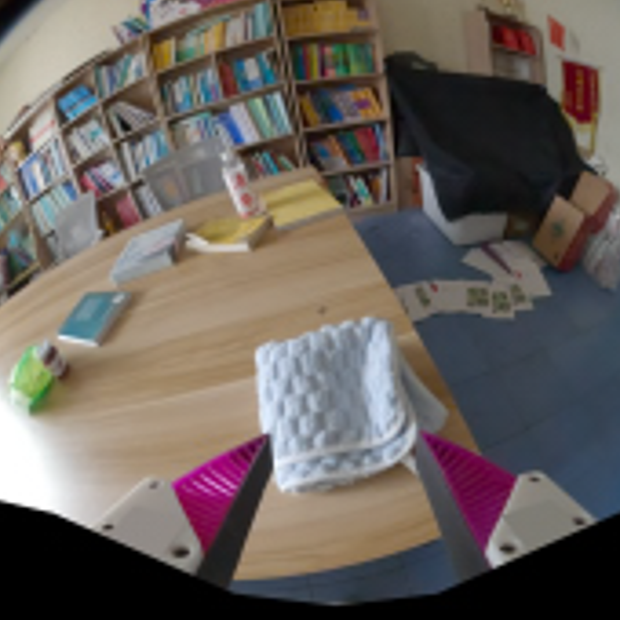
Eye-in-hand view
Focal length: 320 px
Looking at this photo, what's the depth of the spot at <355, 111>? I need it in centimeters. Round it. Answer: 182
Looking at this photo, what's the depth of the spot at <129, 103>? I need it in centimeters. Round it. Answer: 150
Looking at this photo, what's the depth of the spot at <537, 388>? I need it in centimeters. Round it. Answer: 103
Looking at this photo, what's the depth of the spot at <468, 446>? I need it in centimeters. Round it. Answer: 33
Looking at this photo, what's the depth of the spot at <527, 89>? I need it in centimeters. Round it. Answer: 149
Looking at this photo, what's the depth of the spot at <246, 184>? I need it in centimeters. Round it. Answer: 81
